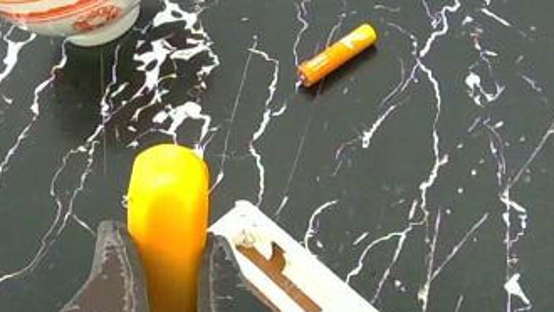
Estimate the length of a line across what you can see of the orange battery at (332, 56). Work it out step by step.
Real span ≈ 4.4 cm
Opposite edges: (301, 78), (374, 30)
Span in the image = √((374 − 301)² + (78 − 30)²) = 87 px
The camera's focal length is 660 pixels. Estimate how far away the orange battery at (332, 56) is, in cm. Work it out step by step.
Distance = focal length × real span / span in the image = 660 × 4.4 / 87 = 33.4 cm
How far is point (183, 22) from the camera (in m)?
0.379
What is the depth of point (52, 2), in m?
0.323
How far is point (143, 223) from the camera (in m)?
0.123
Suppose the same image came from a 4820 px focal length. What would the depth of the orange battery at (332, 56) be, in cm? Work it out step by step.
Distance = focal length × real span / span in the image = 4820 × 4.4 / 87 = 243.8 cm
